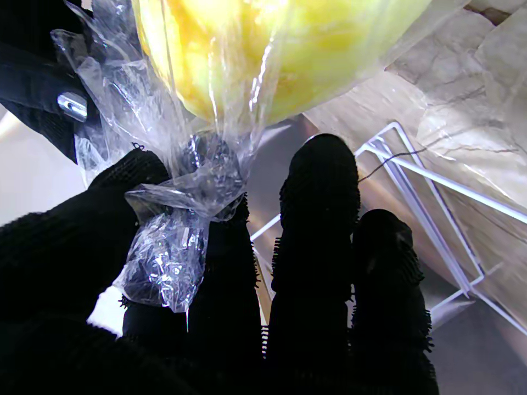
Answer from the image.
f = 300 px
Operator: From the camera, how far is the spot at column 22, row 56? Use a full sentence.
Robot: From where the picture was taken, the spot at column 22, row 56 is about 0.144 meters away.
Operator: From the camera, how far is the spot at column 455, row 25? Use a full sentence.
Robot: From where the picture was taken, the spot at column 455, row 25 is about 0.142 meters away.
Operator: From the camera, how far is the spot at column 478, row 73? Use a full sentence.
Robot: From where the picture was taken, the spot at column 478, row 73 is about 0.150 meters away.
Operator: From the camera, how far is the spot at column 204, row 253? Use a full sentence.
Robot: From where the picture was taken, the spot at column 204, row 253 is about 0.102 meters away.
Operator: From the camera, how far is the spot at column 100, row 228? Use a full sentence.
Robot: From where the picture was taken, the spot at column 100, row 228 is about 0.067 meters away.
